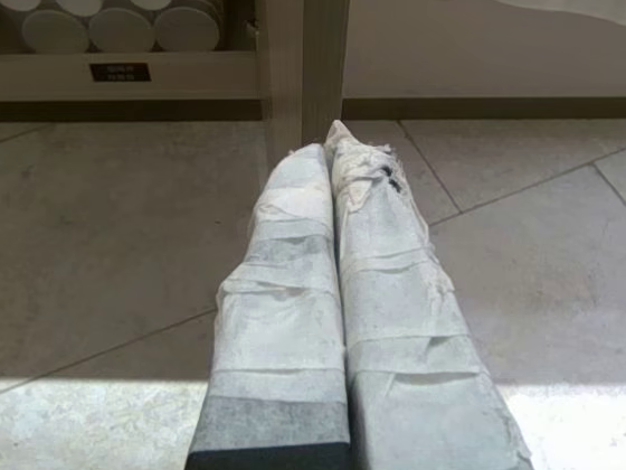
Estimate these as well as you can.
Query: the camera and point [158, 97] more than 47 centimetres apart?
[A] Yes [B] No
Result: A
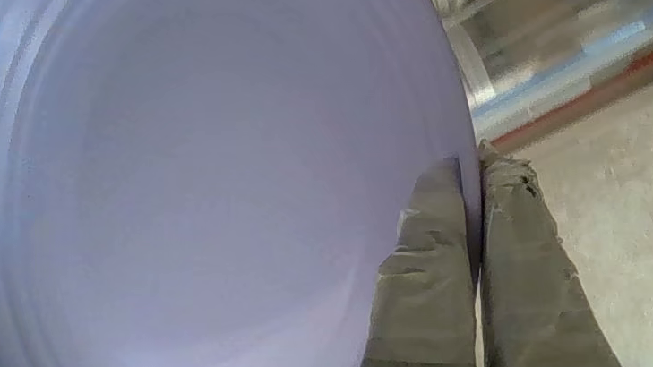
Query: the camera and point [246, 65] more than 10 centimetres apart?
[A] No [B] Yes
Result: B
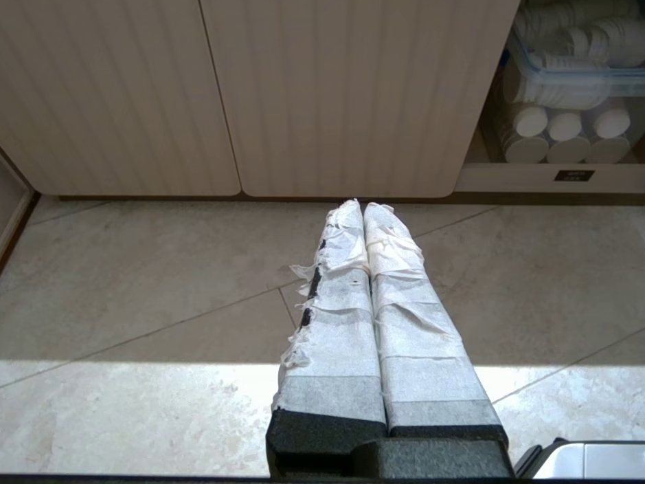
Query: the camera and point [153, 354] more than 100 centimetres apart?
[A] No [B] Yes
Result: A
